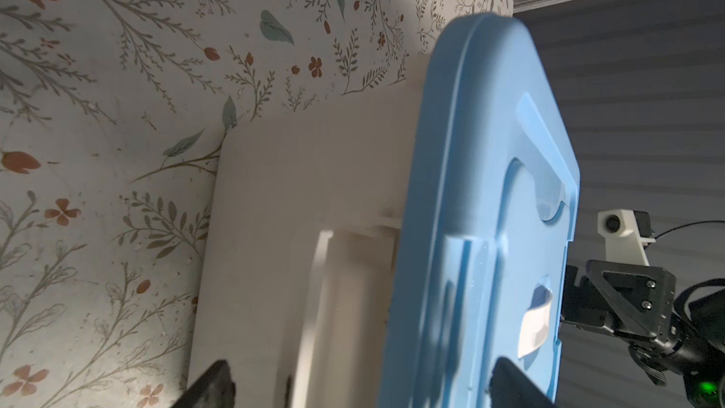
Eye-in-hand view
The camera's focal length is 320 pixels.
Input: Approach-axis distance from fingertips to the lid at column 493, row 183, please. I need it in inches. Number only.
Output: 1.0
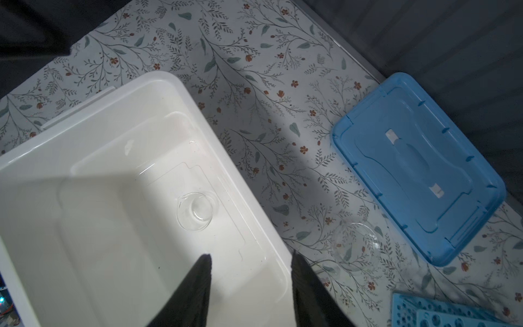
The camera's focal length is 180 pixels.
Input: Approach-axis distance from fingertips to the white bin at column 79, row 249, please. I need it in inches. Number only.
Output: 4.2
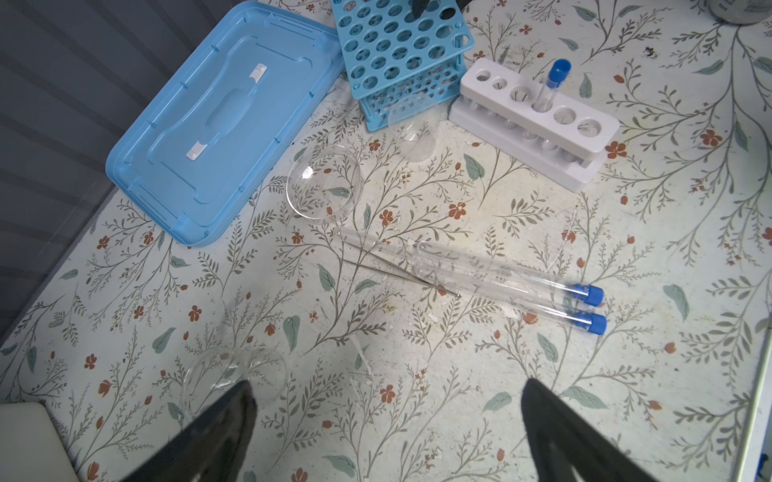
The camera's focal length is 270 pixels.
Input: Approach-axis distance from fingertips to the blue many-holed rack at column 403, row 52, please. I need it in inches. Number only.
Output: 10.9
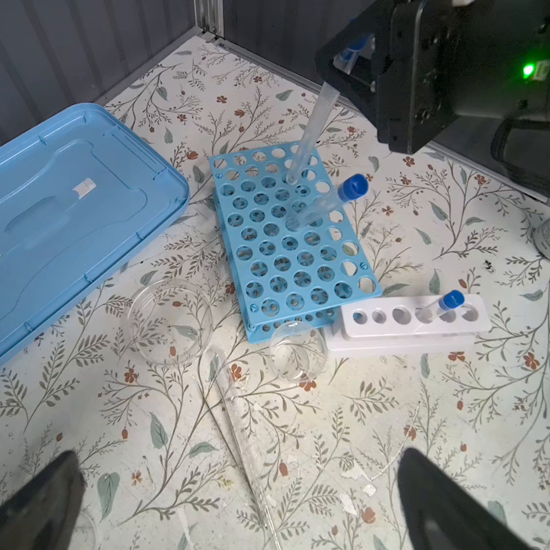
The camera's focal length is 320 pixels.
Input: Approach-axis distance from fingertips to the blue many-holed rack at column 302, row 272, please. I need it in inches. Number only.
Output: 8.7
